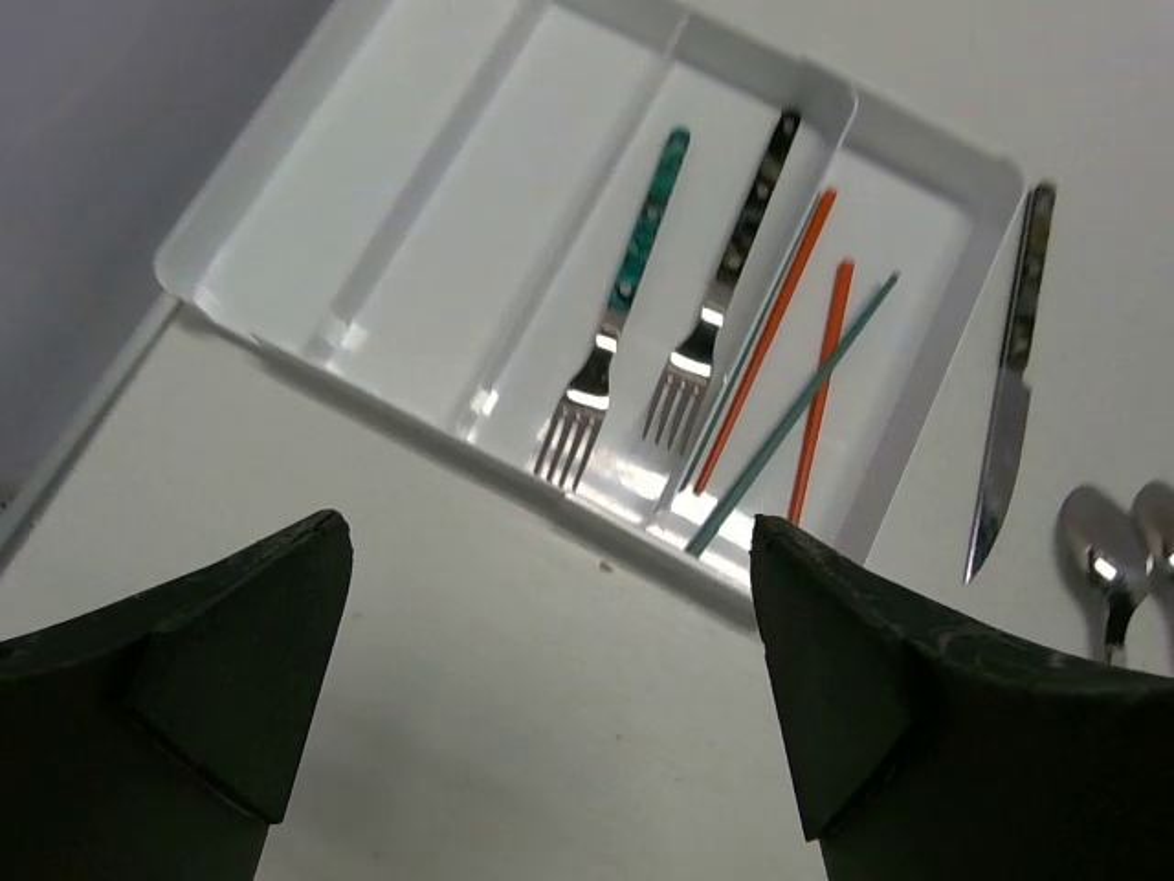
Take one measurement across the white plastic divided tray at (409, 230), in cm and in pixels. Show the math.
Actual size: about 36.9 cm
Opposite edges: (276, 88), (926, 417)
Size in the image = sqrt((926 - 276)^2 + (417 - 88)^2) = 729 px
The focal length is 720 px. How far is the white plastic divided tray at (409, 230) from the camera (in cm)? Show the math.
Distance from the camera = focal length * actual size / size in the image = 720 * 36.9 / 729 = 36.4 cm
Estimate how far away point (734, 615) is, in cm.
35.2
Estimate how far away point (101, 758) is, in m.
0.073
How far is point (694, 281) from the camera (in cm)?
38.3
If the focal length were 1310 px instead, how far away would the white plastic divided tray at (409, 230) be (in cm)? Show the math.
Distance from the camera = focal length * actual size / size in the image = 1310 * 36.9 / 729 = 66.3 cm
